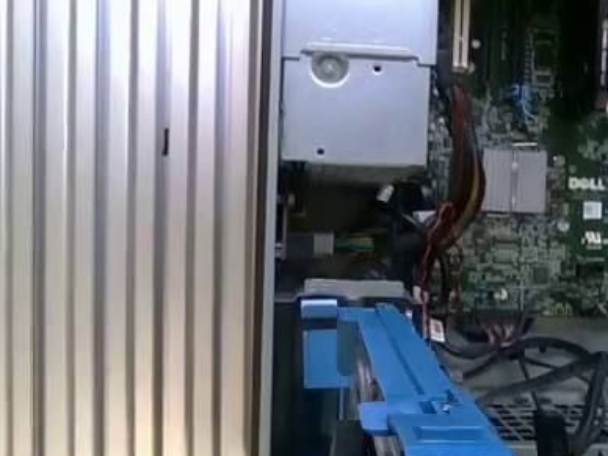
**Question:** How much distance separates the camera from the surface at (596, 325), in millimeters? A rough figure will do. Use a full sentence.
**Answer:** In this image, the depth of the surface at (596, 325) is roughly 425 mm.

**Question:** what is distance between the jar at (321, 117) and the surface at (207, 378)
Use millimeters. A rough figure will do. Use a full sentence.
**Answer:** No jar in view, so I can't say.

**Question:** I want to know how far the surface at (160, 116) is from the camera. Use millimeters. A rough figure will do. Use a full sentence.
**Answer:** From where the picture was taken, the surface at (160, 116) is about 452 mm away.

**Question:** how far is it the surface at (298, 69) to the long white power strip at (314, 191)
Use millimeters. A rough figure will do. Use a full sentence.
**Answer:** I can't answer that: there isn't a long white power strip in the photo.

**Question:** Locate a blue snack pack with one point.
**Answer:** I can't spot any blue snack pack.

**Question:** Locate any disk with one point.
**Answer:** (433, 453)

